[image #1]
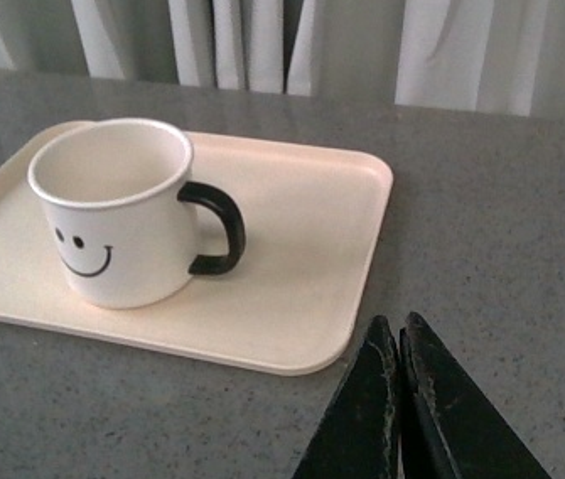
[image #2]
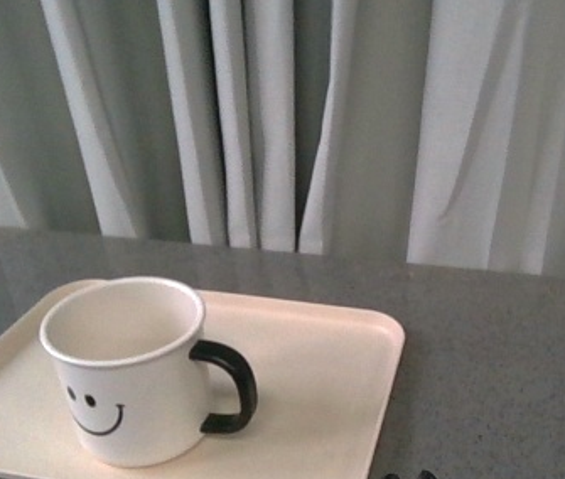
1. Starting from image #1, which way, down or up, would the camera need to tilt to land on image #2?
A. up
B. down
A. up
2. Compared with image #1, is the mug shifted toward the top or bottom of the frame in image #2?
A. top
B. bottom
B. bottom
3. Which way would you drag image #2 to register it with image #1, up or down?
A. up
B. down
A. up
